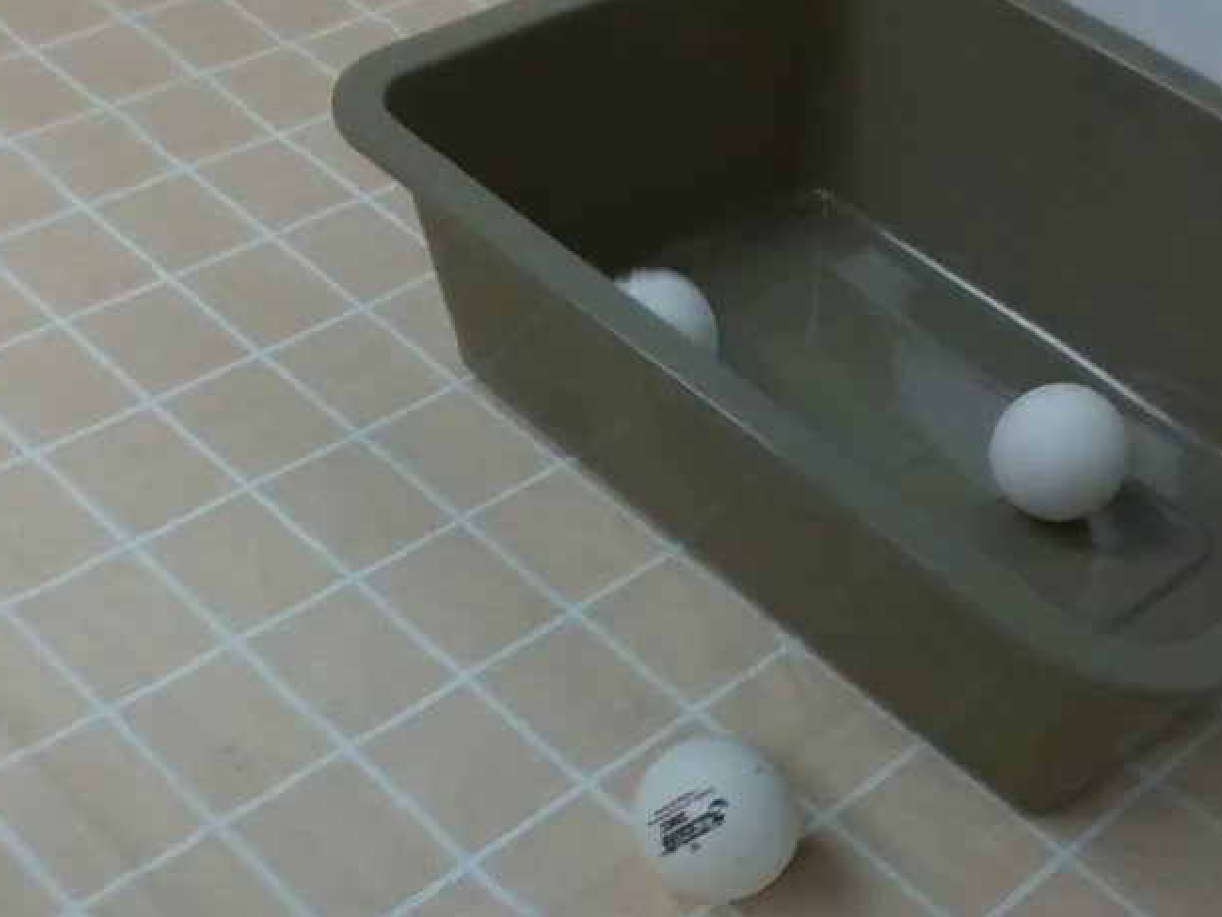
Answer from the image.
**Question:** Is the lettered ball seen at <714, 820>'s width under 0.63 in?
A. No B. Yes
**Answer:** A.

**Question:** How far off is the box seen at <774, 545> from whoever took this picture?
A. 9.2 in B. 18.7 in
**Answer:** B.

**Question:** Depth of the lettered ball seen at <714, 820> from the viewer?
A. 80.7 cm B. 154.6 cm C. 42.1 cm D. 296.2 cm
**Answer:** C.

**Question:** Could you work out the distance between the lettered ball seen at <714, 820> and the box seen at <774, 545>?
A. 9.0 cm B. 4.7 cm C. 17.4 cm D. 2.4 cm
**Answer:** A.

